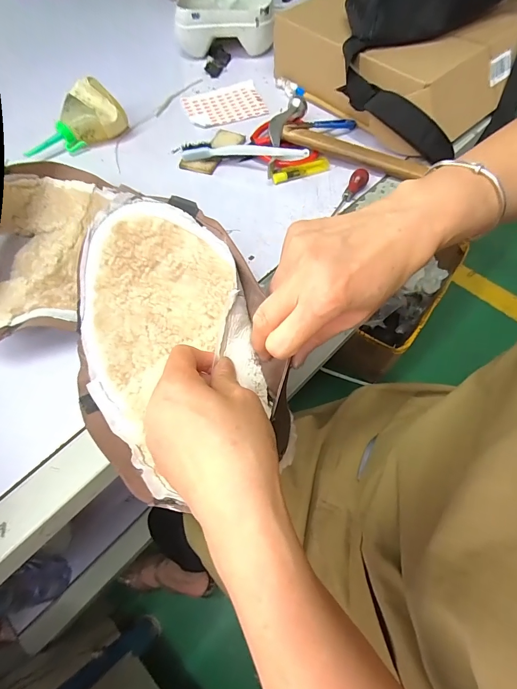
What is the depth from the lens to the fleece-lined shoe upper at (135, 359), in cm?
30.5
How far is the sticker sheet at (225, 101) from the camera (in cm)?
53.4
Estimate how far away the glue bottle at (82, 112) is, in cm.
47.3
